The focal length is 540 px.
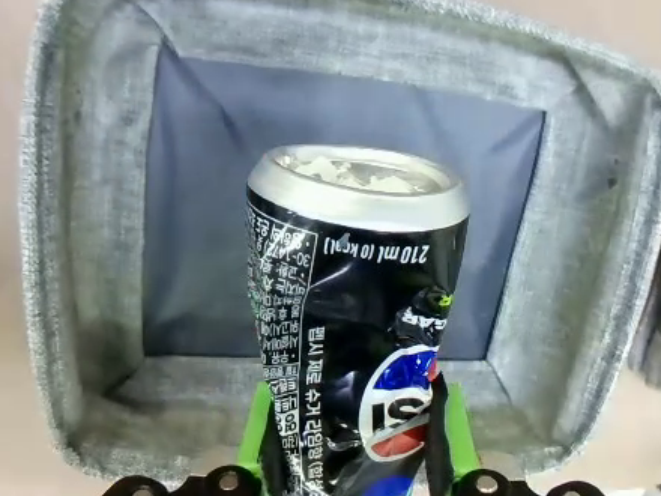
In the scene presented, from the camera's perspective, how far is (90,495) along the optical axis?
0.312 m

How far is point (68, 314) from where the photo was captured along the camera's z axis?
0.227m

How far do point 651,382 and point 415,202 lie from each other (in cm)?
32.8

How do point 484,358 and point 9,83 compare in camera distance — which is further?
point 484,358

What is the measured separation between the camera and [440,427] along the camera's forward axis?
0.414 ft

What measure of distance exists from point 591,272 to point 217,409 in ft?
0.735

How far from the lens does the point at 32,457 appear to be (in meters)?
0.297

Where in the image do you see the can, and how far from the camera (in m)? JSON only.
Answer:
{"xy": [355, 334], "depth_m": 0.114}

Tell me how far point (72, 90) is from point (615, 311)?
286 mm

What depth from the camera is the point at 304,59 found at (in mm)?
253

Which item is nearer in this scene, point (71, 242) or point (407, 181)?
point (407, 181)

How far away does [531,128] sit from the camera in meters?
0.285

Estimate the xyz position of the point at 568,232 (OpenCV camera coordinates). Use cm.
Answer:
(13.6, -1.0, 29.3)

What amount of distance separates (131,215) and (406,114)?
147 mm

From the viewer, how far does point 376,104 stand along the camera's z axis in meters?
0.268

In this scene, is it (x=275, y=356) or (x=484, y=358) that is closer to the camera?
(x=275, y=356)

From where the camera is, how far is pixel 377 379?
119 millimetres

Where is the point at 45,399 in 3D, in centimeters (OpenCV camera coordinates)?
(-12.2, 6.3, 20.5)
